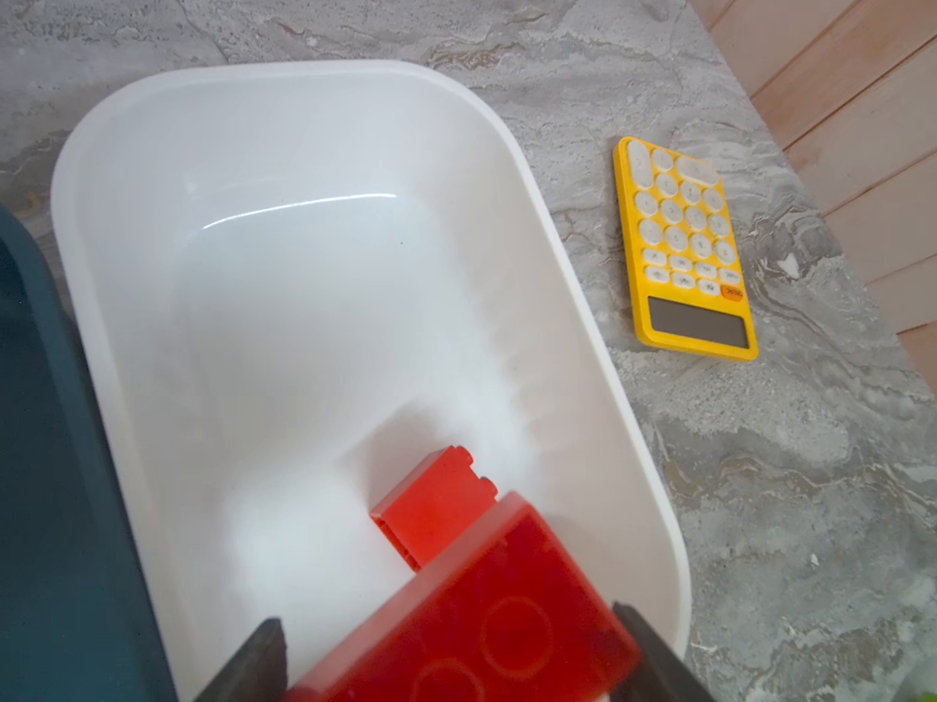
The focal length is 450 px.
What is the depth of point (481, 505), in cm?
17.7
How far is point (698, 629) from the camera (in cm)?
23.6
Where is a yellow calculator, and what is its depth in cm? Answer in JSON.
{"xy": [686, 247], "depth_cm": 27.8}
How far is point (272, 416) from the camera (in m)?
0.19
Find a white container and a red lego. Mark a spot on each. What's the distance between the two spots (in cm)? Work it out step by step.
White container: at (303, 144), depth ≈ 18.7 cm
Red lego: at (483, 634), depth ≈ 7.6 cm
Offset in the image plane ≈ 14.8 cm
Depth offset = 18.7 - 7.6 = 11.1 cm
Total distance = √(offset in the image plane² + depth offset²) = √(14.8² + 11.1²) = 18.5 cm
